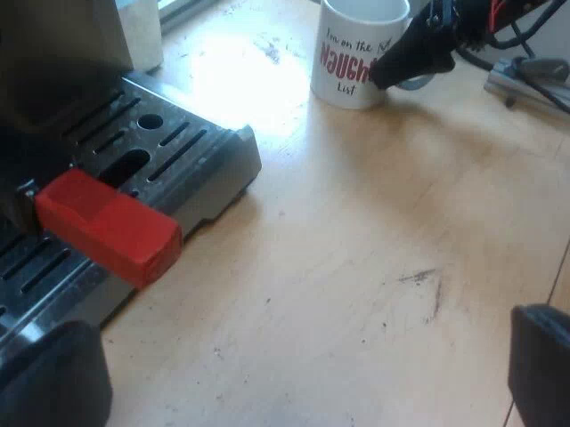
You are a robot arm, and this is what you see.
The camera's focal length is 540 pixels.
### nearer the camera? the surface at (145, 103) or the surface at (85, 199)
surface at (85, 199)

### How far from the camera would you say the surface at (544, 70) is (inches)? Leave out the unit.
22.4

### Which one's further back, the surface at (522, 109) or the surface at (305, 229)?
surface at (522, 109)

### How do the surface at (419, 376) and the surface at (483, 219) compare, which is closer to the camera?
surface at (419, 376)

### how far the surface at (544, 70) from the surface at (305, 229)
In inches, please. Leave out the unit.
13.1

